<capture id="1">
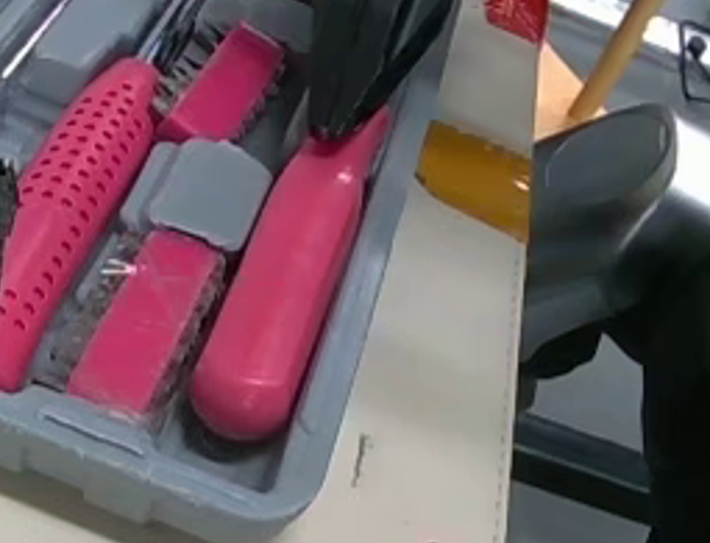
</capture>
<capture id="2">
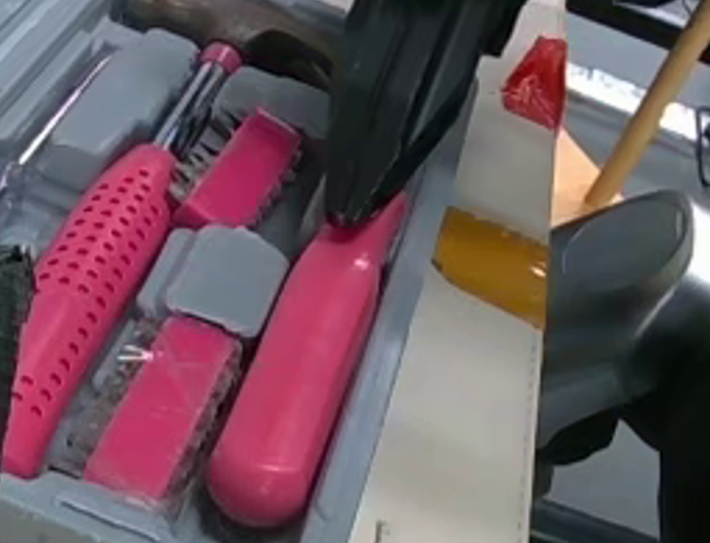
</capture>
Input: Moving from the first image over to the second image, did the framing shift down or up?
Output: up
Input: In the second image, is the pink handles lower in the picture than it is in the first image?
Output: yes
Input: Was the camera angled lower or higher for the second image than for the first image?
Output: higher
